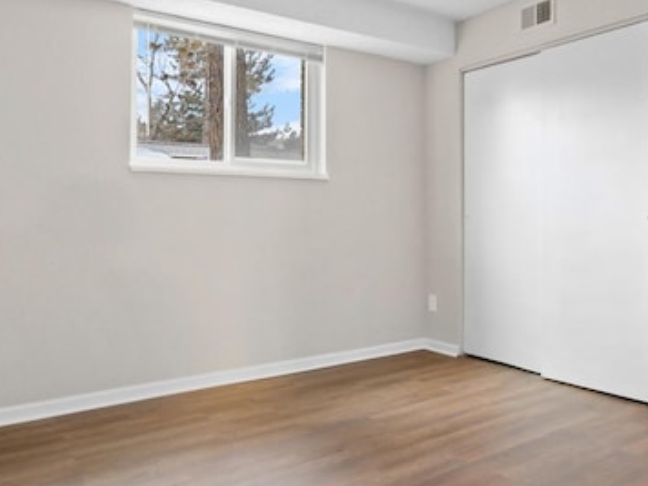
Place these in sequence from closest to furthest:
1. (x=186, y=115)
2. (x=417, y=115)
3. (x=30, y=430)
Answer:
(x=30, y=430) → (x=186, y=115) → (x=417, y=115)

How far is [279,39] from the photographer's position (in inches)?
160

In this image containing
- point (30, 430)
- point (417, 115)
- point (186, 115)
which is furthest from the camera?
point (417, 115)

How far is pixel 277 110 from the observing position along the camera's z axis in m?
4.18

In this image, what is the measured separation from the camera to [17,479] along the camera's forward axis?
2647mm

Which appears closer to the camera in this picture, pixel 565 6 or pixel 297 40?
pixel 565 6

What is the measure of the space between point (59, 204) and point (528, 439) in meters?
2.69

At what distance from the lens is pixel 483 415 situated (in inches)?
121

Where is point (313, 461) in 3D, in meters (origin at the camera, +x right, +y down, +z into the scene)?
(-0.03, 0.93, 2.62)

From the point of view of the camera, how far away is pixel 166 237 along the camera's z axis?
372 centimetres

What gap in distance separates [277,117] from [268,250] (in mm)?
931

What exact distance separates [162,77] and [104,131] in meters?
0.50

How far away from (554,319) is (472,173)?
128 cm

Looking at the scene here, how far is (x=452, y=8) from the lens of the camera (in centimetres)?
404

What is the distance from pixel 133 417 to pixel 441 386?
172 centimetres

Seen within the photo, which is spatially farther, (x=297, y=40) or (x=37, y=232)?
(x=297, y=40)

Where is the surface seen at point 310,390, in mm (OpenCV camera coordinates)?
(-60, 884, 3696)

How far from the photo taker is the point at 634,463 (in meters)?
2.36

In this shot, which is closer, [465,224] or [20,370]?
[20,370]

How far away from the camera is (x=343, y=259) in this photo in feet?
14.3

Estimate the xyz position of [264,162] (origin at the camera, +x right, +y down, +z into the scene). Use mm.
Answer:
(-382, -554, 4141)

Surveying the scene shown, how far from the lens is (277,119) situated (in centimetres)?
419

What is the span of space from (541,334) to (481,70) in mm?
1951
